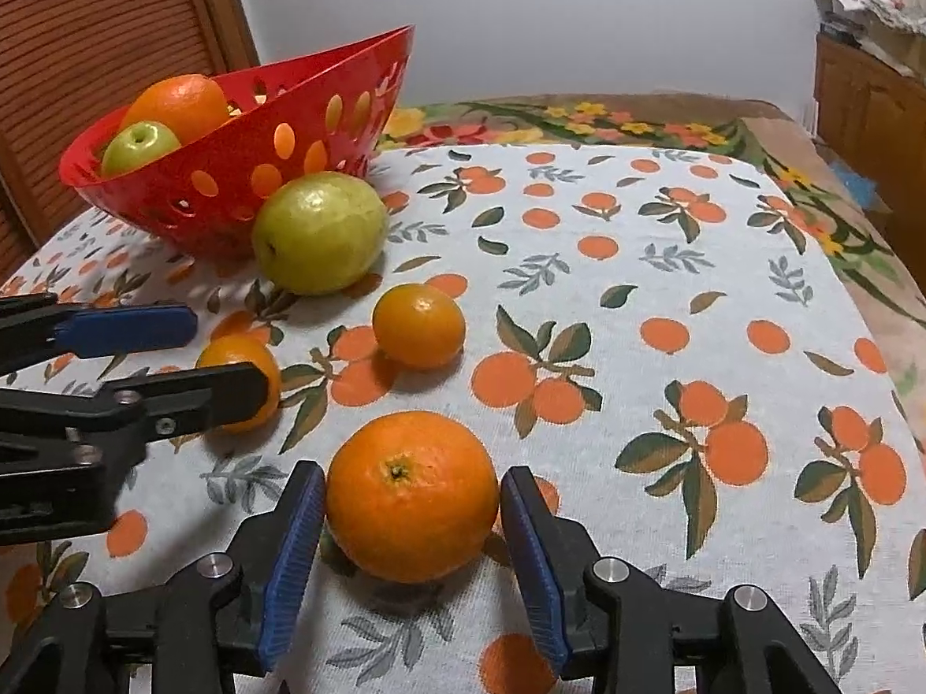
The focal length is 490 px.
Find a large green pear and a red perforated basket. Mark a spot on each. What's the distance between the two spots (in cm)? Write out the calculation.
Large green pear: pixel (321, 232), depth ≈ 20.1 cm
Red perforated basket: pixel (206, 199), depth ≈ 21.3 cm
Difference across the image ≈ 6.5 cm
Depth difference = 21.3 - 20.1 = 1.2 cm
Total distance = √(difference across the image² + depth difference²) = √(6.5² + 1.2²) = 6.6 cm
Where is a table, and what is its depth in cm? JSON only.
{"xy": [703, 270], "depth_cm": 20.1}
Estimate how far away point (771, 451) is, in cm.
13.1
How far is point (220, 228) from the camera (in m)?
0.239
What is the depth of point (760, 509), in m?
0.118
